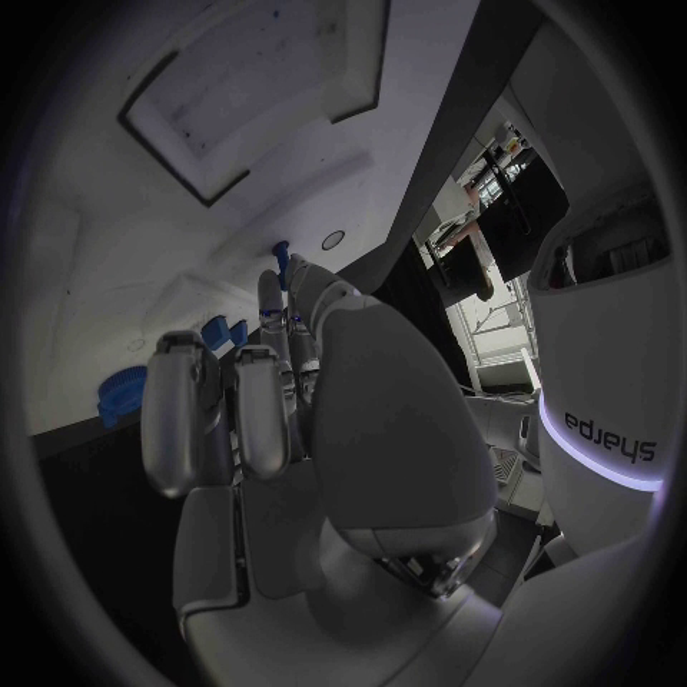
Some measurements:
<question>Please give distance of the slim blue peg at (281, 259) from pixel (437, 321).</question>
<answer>about 145.4 cm</answer>
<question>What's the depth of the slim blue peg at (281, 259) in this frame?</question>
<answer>about 11.8 cm</answer>
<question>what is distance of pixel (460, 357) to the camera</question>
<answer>about 130.6 cm</answer>
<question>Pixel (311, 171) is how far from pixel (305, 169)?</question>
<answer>about 0.4 cm</answer>
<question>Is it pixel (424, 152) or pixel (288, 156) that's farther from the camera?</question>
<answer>pixel (424, 152)</answer>
